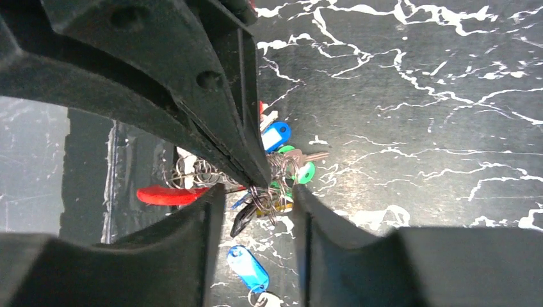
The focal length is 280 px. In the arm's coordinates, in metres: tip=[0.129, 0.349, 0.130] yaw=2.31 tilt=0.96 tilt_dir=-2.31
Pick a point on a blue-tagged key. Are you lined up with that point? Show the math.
Blue-tagged key: pixel (242, 261)
Where the gripper would land if lowered straight down: (257, 189)
Error right in the image: about -0.034 m
Error up in the image: about -0.073 m
Image right, in the arm's axes = (cos(yaw), sin(yaw)) = (cos(2.31), sin(2.31)) = (-0.674, 0.739)
Image up, in the arm's axes = (-sin(yaw), cos(yaw)) = (-0.739, -0.674)
Move = error right * image right + error up * image up = -0.034 * (-0.674, 0.739) + (-0.073) * (-0.739, -0.674) = (0.077, 0.024) m
New position = tip + move = (0.129, 0.349) + (0.077, 0.024) = (0.206, 0.373) m
Length of the move = sqrt(0.077^2 + 0.024^2) = 0.081 m
Lined up (within 0.02 m)? 0.081 >= 0.02, so no
